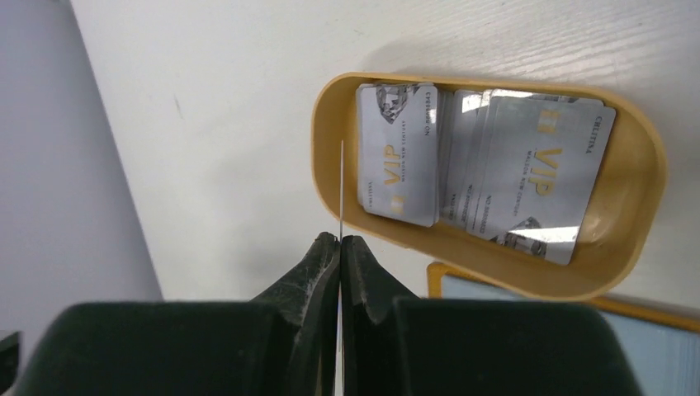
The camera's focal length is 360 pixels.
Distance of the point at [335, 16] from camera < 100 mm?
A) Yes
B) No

B)

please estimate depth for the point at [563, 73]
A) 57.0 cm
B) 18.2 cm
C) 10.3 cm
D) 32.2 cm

B)

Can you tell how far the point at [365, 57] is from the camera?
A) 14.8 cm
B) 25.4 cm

B)

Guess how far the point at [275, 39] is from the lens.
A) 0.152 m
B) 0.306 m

B)

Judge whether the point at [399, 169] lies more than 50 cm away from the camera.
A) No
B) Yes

A)

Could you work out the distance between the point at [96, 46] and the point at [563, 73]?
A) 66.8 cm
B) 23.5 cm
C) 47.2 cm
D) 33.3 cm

A)

